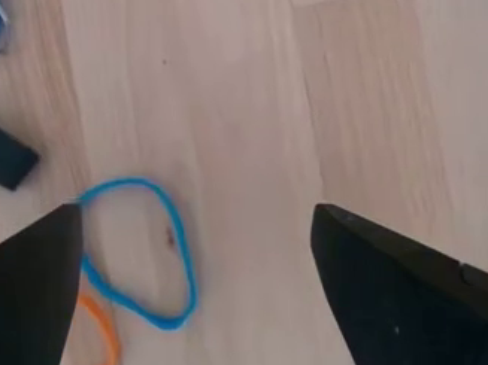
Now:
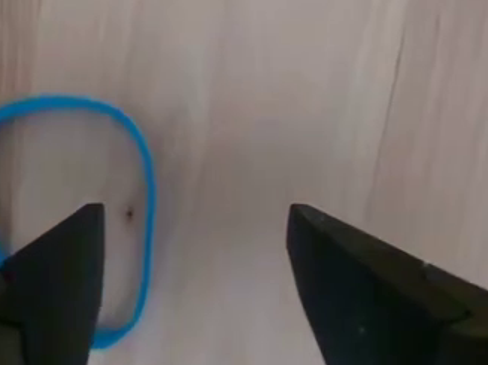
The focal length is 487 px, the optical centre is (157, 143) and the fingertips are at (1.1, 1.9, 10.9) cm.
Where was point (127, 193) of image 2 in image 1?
[164, 230]
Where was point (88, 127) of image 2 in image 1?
[129, 196]
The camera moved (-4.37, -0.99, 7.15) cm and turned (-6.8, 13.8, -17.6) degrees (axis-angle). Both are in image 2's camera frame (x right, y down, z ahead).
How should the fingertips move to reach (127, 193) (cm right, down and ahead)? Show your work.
Match in image 1: (164, 230)
Lens distortion: small
Corrected for the turn = (164, 230) rotated by (6.8, -13.8, 17.6) degrees = (29, 154)
Disparity in x = 29 − 127 = -98 px
Pixels from centre = 29 − 157 = -128 px
Depth = (focal length × move right − pixels from centre × move ahead) / disparity = (487 × (-4.37) − (-128) × 7.15) / (-98) = (-2128.19 − (-915.2)) / (-98) = -1212.99 / (-98) = 12.4 cm
Right of the camera = (x − centre x) × depth / focal length = (127 − 157) × 12.4 / 487 = -0.8 cm
Down from the camera = (y − centre y) × depth / focal length = (193 − 143) × 12.4 / 487 = 1.3 cm
Offset = (right, down, depth) − fingertips = (-0.8, 1.3, 12.4) − (1.1, 1.9, 10.9) = (-1.9, -0.6, 1.5) cm
Between the fingers? no
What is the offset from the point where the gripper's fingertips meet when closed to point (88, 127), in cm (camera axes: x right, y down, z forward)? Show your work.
Match in image 1: (129, 196)
Lens distortion: small
Corrected for the turn = (129, 196) rotated by (6.8, -13.8, 17.6) degrees = (3, 110)
Disparity in x = 3 − 88 = -85 px
Pixels from centre = 3 − 157 = -154 px
Depth = (focal length × move right − pixels from centre × move ahead) / disparity = (487 × (-4.37) − (-154) × 7.15) / (-85) = (-2128.19 − (-1101.1)) / (-85) = -1027.09 / (-85) = 12.1 cm
Right of the camera = (x − centre x) × depth / focal length = (88 − 157) × 12.1 / 487 = -1.7 cm
Down from the camera = (y − centre y) × depth / focal length = (127 − 143) × 12.1 / 487 = -0.4 cm
Offset = (right, down, depth) − fingertips = (-1.7, -0.4, 12.1) − (1.1, 1.9, 10.9) = (-2.8, -2.3, 1.2) cm
Between the fingers? no
